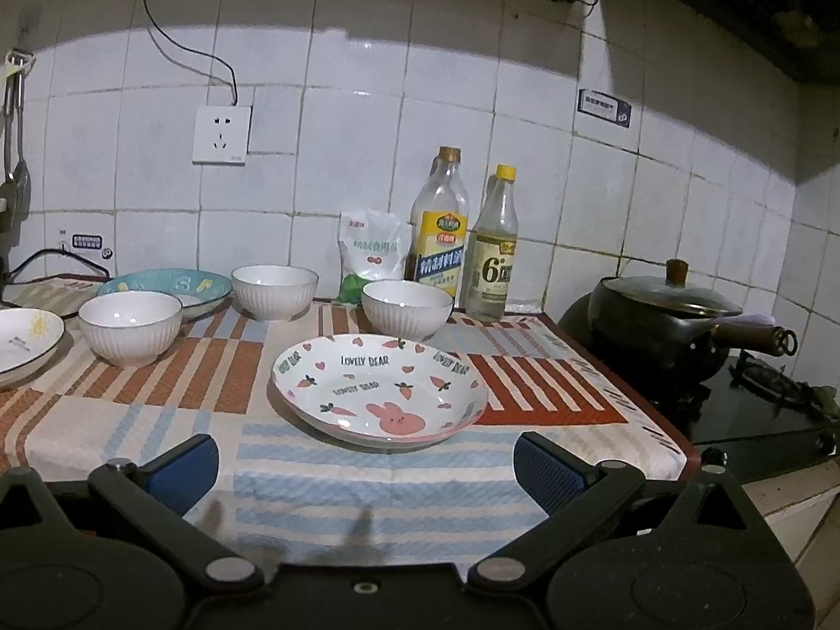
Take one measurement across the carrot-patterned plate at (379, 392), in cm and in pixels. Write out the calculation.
Real size ≈ 19.1 cm
Edge pixels: (272, 369), (481, 413)
Size in the image = √((481 − 272)² + (413 − 369)²) = 214 px
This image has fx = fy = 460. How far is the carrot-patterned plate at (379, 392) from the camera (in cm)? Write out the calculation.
Depth = focal length × real size ÷ size in the image = 460 × 19.1 ÷ 214 = 41.1 cm
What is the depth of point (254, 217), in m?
0.690
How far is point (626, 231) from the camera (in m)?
0.750
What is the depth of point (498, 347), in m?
0.613
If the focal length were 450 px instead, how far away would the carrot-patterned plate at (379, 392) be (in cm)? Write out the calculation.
Depth = focal length × real size ÷ size in the image = 450 × 19.1 ÷ 214 = 40.2 cm
